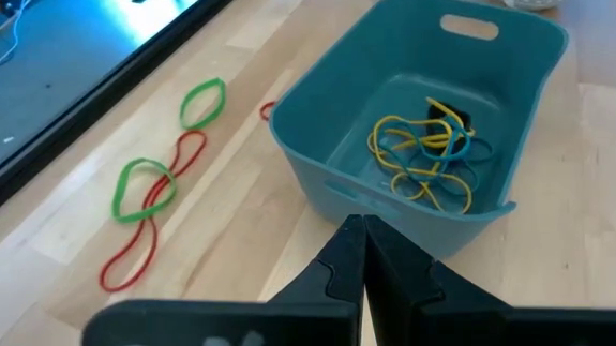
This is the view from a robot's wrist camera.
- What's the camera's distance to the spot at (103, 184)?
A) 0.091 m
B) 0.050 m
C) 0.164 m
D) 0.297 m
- D
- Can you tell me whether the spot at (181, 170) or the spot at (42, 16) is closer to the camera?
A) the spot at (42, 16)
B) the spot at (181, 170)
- B
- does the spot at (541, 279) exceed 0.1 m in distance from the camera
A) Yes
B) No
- A
